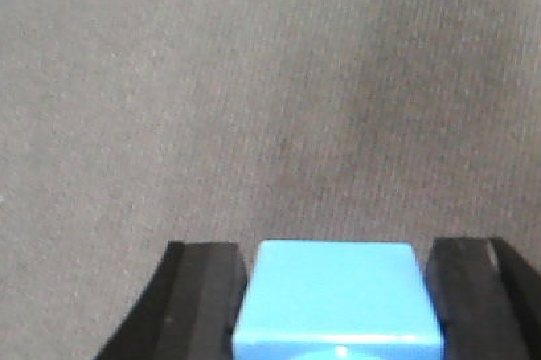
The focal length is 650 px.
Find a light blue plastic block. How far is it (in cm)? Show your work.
Location: (337, 335)
Endpoints: (235, 332), (442, 350)
Size in pixels = sqrt((442 - 235)**2 + (350 - 332)**2) = 208 px
True size ~ 2.8 cm
Distance = focal length * true size / size in pixels = 650 * 2.8 / 208 = 8.7 cm
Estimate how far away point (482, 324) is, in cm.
8.8
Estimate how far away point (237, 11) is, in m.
0.249
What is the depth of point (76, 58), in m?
0.251
